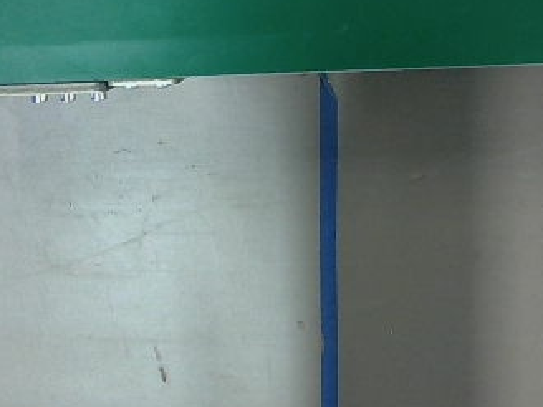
Query: Depth to point (434, 181), please. No need to be exact. Tell me briefly.
Result: Along the camera's viewing axis, point (434, 181) is 44 cm out.
Query: How much distance separates the camera from point (517, 5)? No need to be exact. Use a full sentence.
Result: From the viewpoint of this photo, point (517, 5) is 35 cm away.
Query: Can you measure point (439, 288) to point (434, 181)? No need to be exact. Use a full sentence.
Result: The real-world distance between point (439, 288) and point (434, 181) is approximately 7 cm.
Query: Would you say point (439, 288) sits under 30 cm away from the camera? (Y/N)
Result: N.
Query: which is nearer, point (499, 381) or point (398, 15)
Use a full sentence.
Result: When point (499, 381) and point (398, 15) are compared by distance to the camera, the closer is point (398, 15).
Query: From this vantage point, how far off is point (63, 278)? No need to be exact. Tell me briefly.
Result: The image puts point (63, 278) at a depth of 46 cm.
